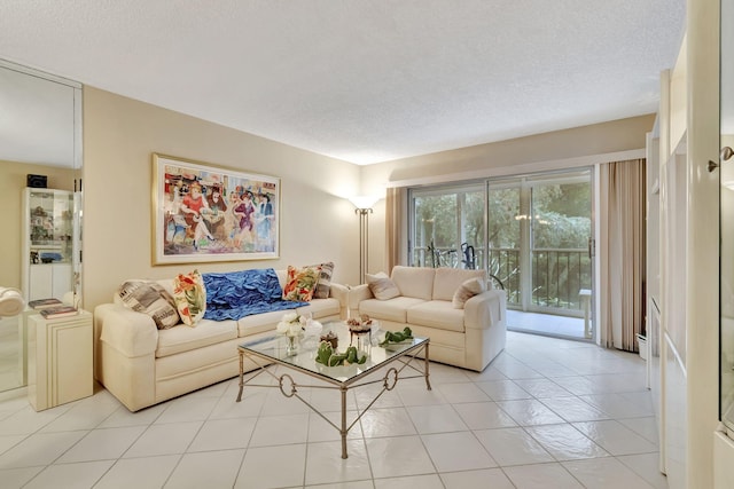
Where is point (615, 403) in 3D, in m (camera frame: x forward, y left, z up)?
(2.29, -1.76, -1.13)

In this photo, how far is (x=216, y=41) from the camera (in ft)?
6.67

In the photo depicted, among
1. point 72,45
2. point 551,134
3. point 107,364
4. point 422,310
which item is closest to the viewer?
point 72,45

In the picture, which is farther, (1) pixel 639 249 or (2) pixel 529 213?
(2) pixel 529 213

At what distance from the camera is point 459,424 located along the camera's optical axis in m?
2.04

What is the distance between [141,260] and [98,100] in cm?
137

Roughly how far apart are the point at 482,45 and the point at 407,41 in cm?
48

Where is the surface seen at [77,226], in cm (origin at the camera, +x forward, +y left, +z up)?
(257, 230, 15)

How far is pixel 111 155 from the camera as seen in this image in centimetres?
273

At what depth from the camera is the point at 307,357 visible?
2.12m

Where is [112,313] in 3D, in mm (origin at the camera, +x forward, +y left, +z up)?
(2391, 1880, -509)

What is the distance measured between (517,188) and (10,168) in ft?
16.1

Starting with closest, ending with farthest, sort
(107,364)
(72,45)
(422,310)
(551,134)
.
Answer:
(72,45), (107,364), (422,310), (551,134)

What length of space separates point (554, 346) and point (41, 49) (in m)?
5.04

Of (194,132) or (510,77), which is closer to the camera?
(510,77)

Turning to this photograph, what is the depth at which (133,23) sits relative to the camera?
1.86 m

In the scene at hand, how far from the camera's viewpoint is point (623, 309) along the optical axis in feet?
11.1

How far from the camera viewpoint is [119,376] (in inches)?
89.7

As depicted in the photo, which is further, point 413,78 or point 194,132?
point 194,132

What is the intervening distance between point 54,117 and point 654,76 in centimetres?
464

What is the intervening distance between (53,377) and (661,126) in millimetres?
4013

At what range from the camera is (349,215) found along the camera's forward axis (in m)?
5.14

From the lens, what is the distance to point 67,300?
2.53m
